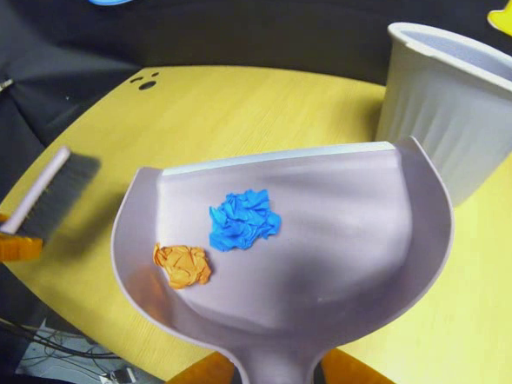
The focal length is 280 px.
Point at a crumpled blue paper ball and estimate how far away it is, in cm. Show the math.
Pixel: (244, 218)
Edge pixels: (208, 236), (270, 206)
Apparent span = √((270 - 208)² + (236 - 206)²) = 69 px
Physical span ≈ 4.7 cm
Distance from the camera = focal length · physical span / apparent span = 280 · 4.7 / 69 = 19.1 cm
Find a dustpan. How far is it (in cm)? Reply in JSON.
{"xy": [328, 251], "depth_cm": 16.8}
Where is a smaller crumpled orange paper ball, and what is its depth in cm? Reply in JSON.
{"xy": [183, 264], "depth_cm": 17.4}
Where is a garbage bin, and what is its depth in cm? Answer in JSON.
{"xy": [457, 109], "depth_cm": 18.8}
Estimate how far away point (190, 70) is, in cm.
63.1
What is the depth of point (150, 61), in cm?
53.8
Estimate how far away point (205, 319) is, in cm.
15.5
